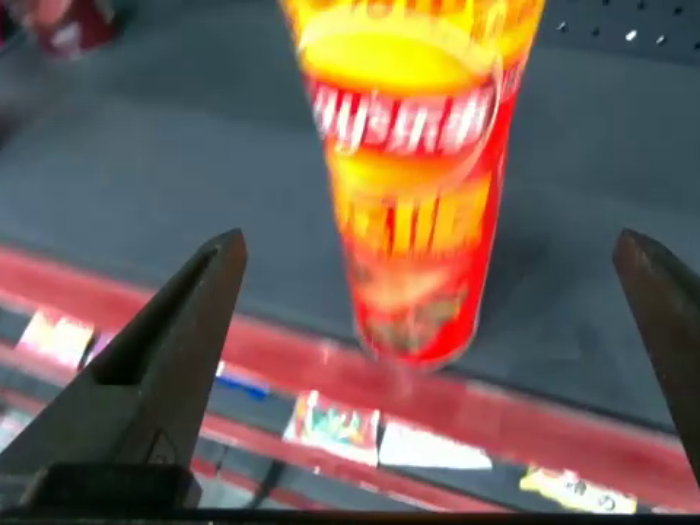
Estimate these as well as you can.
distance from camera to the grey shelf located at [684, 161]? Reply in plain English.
The range from the camera to the grey shelf located at [684, 161] is 29.5 cm.

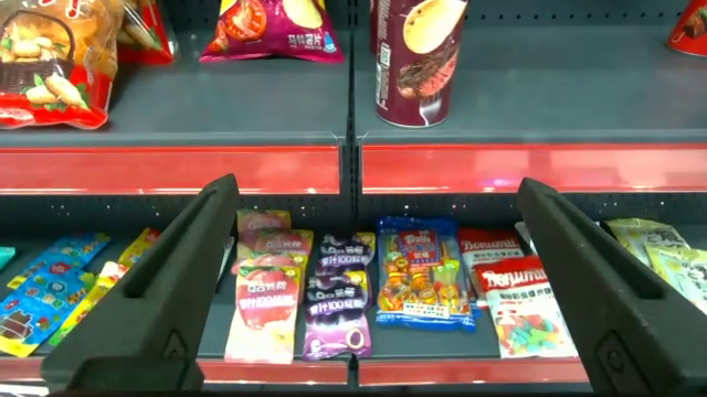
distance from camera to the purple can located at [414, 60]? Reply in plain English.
The range from the camera to the purple can located at [414, 60] is 26.3 cm.

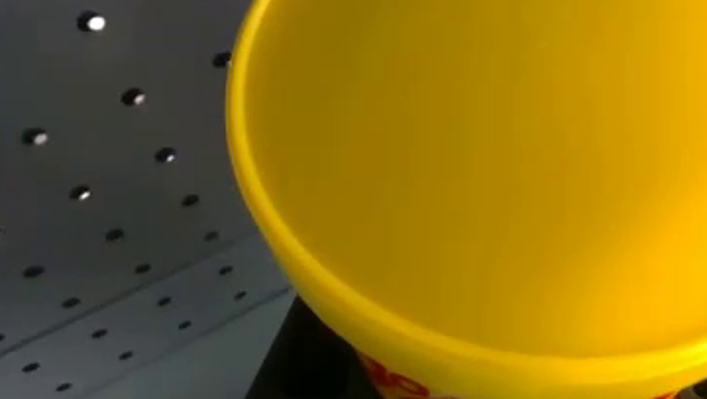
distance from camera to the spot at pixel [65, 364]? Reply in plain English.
The range from the camera to the spot at pixel [65, 364] is 25.4 cm.

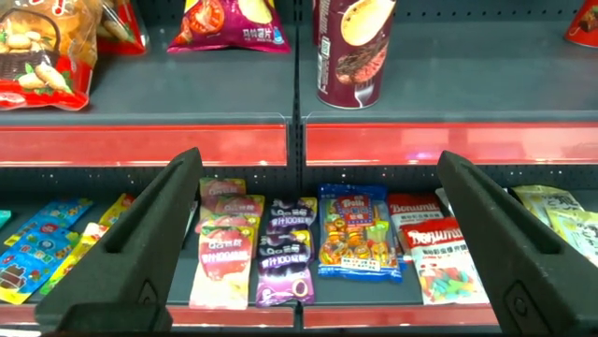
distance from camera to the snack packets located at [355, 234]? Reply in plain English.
The range from the camera to the snack packets located at [355, 234] is 62.5 cm.

